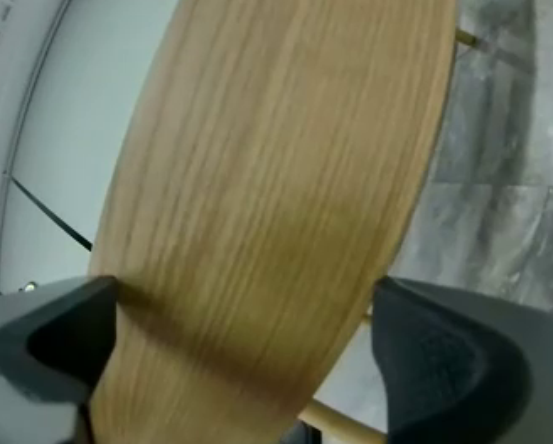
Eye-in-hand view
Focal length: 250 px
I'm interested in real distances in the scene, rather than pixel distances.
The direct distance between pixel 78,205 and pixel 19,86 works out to 47 inches.
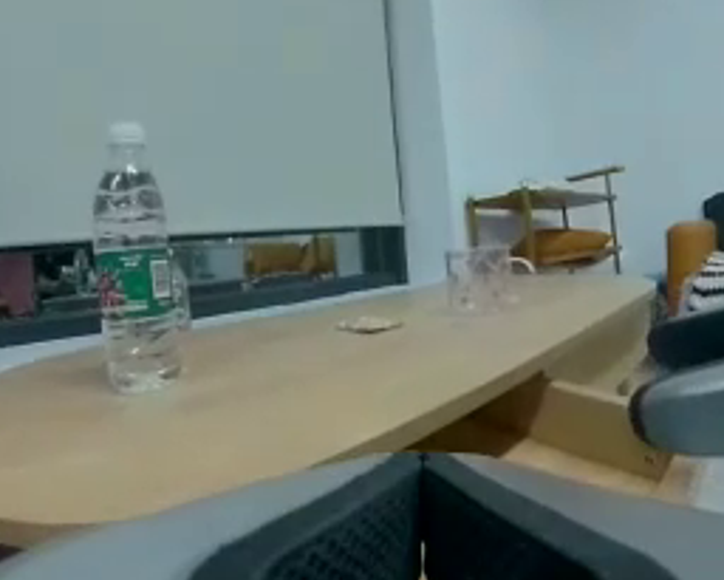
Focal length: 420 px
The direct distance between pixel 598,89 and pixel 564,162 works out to 18 inches.
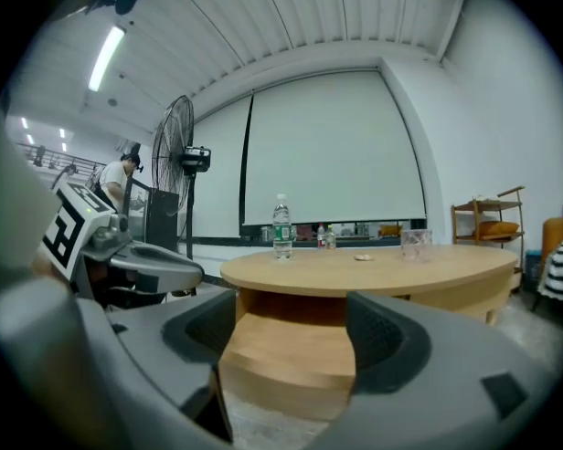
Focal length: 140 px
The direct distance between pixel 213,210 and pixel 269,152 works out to 38 inches.
